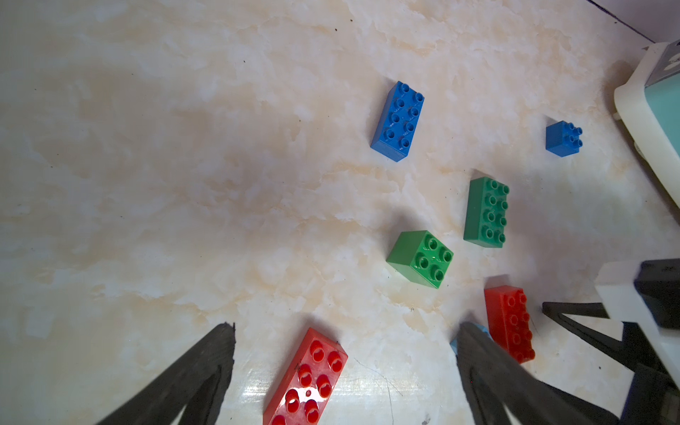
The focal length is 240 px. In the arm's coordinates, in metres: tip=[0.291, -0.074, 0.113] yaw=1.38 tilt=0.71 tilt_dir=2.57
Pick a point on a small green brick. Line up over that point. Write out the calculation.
Small green brick: at (421, 257)
Spot straight below the gripper: (303, 296)
Offset right in the picture ≈ 0.083 m
Offset up in the picture ≈ 0.028 m
Picture right, in the arm's axes = (cos(yaw), sin(yaw)) = (cos(1.38), sin(1.38)) = (0.190, 0.982)
Picture up, in the arm's axes = (-sin(yaw), cos(yaw)) = (-0.982, 0.190)
Move = offset right · picture right + offset up · picture up = 0.083 · (0.190, 0.982) + 0.028 · (-0.982, 0.190) = (-0.012, 0.087) m
New position = tip + move = (0.291, -0.074) + (-0.012, 0.087) = (0.279, 0.013) m
Length of the move = √((-0.012)² + 0.087²) = 0.088 m
Lined up to begin with (within 0.02 m)? 0.088 ≥ 0.02, so no
